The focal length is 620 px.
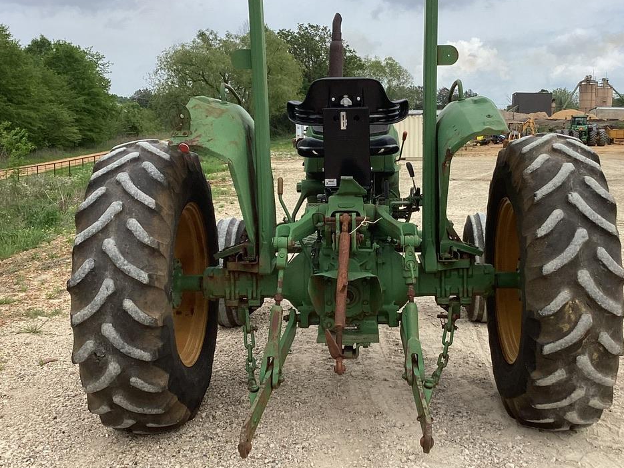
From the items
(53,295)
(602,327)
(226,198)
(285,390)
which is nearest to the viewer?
(602,327)

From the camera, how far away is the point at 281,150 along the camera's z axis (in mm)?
36561

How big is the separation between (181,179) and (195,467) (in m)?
1.47

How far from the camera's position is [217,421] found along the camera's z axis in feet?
11.8

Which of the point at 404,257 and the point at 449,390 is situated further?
the point at 449,390

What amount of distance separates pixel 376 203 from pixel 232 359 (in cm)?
156

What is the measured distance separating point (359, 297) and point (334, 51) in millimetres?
2968

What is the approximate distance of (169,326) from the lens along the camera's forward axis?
3.18 m

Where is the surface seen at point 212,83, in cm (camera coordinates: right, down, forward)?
(-778, -1184, 4889)

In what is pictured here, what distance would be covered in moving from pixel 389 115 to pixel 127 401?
2574 mm

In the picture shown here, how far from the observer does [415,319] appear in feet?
10.0

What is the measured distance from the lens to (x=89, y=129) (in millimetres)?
51887

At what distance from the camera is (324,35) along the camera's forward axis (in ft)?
28.8

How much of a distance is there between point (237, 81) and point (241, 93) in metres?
9.33

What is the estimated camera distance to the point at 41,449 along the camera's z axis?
11.3 ft

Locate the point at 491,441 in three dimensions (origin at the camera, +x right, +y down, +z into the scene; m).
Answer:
(0.94, 1.08, 3.24)

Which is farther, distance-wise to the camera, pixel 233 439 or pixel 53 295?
pixel 53 295

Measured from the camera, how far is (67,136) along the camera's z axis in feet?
145

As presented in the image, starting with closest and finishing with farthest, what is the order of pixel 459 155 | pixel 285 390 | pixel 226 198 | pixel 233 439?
1. pixel 233 439
2. pixel 285 390
3. pixel 226 198
4. pixel 459 155

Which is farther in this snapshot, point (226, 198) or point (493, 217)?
point (226, 198)

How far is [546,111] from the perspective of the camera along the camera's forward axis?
6711 cm

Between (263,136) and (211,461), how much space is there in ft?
5.45

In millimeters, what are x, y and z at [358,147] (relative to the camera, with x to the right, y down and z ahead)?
(283, -522, 3717)
